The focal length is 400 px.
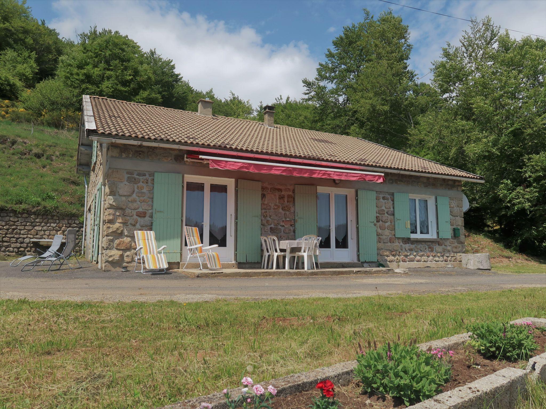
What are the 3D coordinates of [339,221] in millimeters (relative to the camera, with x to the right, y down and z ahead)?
(1873, 486, 11367)

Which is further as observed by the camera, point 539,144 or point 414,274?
point 539,144

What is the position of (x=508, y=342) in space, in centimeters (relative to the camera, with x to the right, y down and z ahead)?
(137, 80, 235)

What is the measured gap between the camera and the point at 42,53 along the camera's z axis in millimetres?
34781

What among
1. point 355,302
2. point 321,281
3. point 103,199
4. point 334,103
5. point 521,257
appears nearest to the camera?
point 355,302

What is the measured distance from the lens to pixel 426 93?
981 inches

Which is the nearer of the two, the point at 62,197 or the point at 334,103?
the point at 62,197

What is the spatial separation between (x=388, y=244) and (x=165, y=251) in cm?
632

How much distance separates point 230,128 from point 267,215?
3675 mm

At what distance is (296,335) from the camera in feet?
9.73

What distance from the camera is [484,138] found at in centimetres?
1694

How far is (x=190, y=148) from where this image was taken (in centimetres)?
905

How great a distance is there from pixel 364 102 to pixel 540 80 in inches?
337

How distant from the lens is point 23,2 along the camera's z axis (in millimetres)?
37688

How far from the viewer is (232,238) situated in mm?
9875

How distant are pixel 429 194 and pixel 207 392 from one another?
38.4 ft

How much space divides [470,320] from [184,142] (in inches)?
277

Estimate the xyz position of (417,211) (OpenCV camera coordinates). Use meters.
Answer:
(4.44, 0.21, 12.38)

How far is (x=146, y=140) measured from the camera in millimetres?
8594

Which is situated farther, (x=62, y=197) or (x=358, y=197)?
(x=62, y=197)

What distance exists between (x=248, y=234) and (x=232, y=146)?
221 cm

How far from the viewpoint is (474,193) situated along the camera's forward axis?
17797 mm

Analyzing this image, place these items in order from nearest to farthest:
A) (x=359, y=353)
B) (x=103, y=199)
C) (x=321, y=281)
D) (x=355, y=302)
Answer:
(x=359, y=353), (x=355, y=302), (x=321, y=281), (x=103, y=199)
